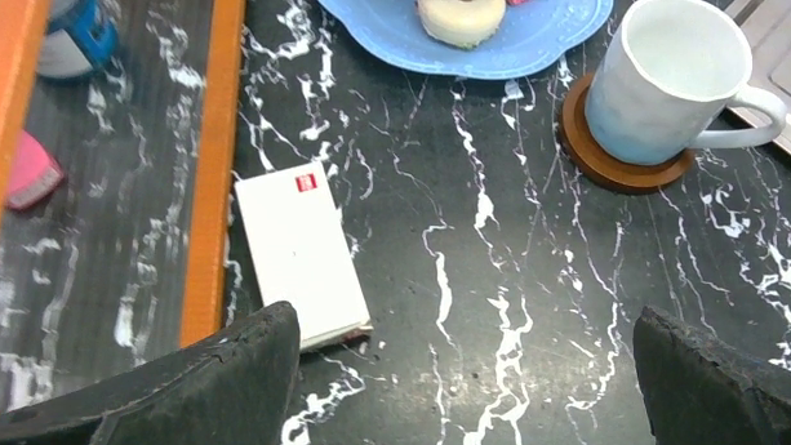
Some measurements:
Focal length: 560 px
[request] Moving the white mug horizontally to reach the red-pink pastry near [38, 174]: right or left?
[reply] Left.
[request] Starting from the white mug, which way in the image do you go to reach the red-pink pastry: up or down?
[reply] Down.
